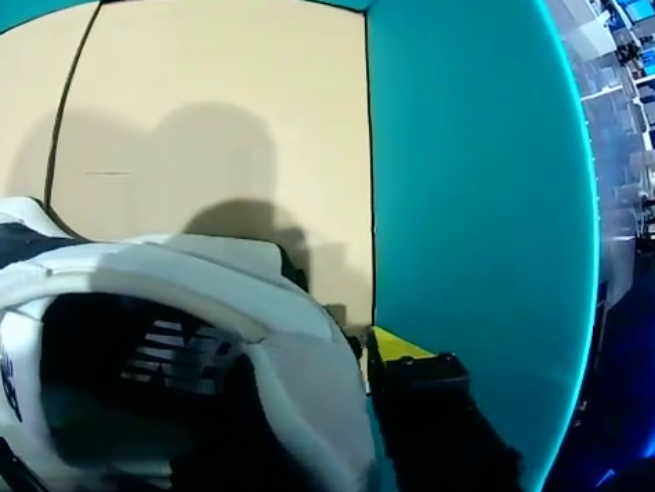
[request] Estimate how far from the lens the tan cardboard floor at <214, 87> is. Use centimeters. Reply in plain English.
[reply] The range from the camera to the tan cardboard floor at <214, 87> is 14.6 centimeters.
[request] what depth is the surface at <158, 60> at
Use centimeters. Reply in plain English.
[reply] The camera is separated from the surface at <158, 60> by 13.1 centimeters.
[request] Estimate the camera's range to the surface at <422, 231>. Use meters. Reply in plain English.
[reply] Along the camera's viewing axis, the surface at <422, 231> is 0.136 meters out.
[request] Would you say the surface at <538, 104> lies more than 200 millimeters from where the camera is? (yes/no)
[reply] No.
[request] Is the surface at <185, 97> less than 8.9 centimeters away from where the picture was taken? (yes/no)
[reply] No.
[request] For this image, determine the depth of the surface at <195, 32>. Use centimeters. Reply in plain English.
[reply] From the viewpoint of this photo, the surface at <195, 32> is 13.7 centimeters away.
